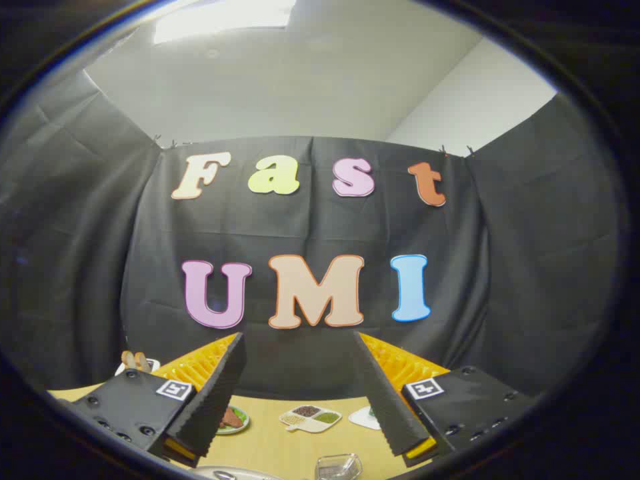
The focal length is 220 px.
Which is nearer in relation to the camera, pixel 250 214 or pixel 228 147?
pixel 250 214

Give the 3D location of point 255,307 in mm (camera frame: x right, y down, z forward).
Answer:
(-231, 278, 725)

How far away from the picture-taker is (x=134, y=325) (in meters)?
0.636

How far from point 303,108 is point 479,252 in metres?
2.165

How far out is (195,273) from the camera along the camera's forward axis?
2.460ft

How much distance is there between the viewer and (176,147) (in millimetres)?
992

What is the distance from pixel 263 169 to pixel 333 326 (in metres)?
0.817

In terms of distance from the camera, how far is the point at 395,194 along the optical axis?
0.919m

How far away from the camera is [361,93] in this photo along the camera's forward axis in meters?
1.693

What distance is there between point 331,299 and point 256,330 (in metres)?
0.301

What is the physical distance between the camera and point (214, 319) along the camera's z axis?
695 millimetres

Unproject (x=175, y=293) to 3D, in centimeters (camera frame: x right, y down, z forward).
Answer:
(-57.4, 24.3, 71.2)

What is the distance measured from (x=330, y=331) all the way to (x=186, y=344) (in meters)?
0.571

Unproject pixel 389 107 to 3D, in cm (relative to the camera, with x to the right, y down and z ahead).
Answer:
(77.9, -163.3, 185.2)

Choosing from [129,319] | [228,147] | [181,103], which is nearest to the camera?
[129,319]

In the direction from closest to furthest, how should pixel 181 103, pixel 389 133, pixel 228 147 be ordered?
pixel 228 147
pixel 181 103
pixel 389 133

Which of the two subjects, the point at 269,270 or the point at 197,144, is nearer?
the point at 269,270

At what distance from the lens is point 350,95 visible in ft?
5.636

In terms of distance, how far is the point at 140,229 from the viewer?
801 millimetres

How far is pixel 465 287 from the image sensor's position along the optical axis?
2.512 feet

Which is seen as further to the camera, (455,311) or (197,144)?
(197,144)

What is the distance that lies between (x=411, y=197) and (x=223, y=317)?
96.9 centimetres

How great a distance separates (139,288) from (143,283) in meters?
0.039
